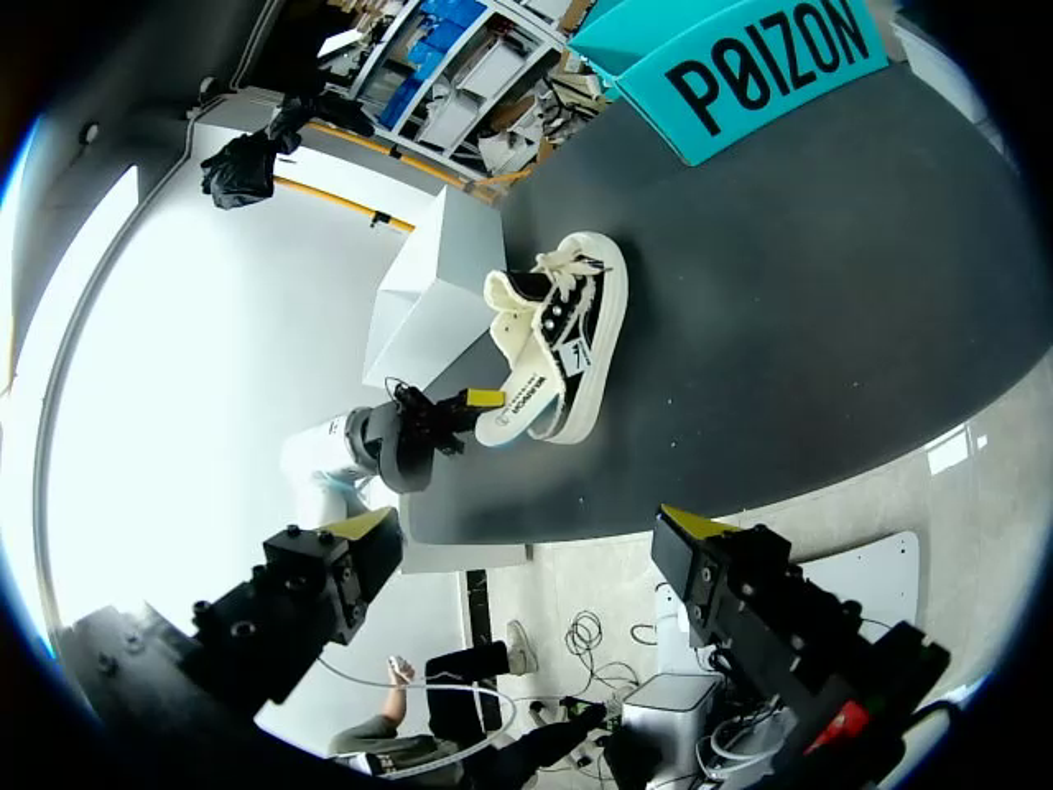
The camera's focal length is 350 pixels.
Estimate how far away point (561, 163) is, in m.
0.553
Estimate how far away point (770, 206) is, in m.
0.247
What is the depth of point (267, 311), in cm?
128.0
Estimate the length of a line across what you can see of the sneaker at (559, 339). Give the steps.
True size ≈ 13.5 cm
Endpoints: (493, 336), (616, 343)
Apparent size = √((616 − 493)² + (343 − 336)²) = 123 px
